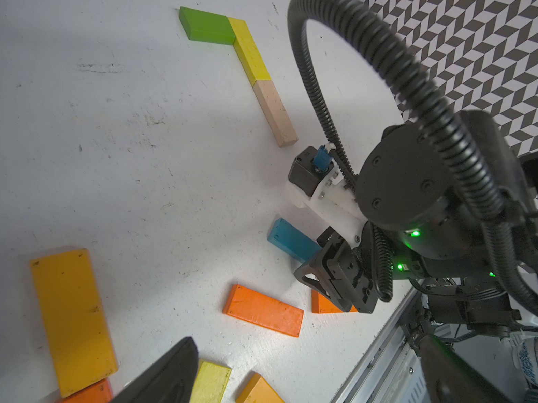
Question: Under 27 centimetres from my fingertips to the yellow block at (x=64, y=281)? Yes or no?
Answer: yes

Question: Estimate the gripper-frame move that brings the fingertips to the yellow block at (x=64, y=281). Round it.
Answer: left 7 inches; down 1 inch; forward 2 inches

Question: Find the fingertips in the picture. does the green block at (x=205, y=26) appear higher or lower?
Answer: higher

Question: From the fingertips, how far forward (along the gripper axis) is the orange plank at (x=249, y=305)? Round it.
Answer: around 4 inches

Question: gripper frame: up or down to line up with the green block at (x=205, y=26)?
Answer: up

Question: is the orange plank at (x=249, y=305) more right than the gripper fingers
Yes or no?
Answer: no

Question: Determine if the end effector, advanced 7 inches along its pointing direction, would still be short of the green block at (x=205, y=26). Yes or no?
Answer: yes

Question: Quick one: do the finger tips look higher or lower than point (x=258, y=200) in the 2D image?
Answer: lower

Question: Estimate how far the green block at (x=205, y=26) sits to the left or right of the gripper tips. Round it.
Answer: left 5 inches

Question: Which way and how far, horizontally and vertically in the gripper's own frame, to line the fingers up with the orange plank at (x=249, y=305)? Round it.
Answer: left 2 inches; down 4 inches

